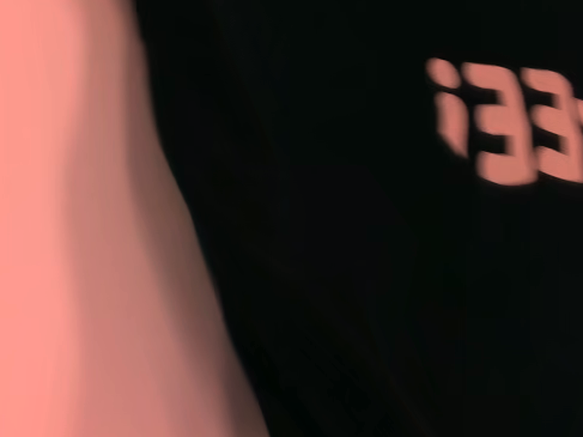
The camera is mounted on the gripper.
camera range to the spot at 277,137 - 0.228 m.
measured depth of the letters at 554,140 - 0.322 m.
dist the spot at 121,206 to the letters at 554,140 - 0.202 m.
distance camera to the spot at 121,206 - 0.205 m.
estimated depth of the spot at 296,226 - 0.224 m.
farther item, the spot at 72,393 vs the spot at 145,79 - The spot at 145,79.
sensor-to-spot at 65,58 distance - 0.206 m.
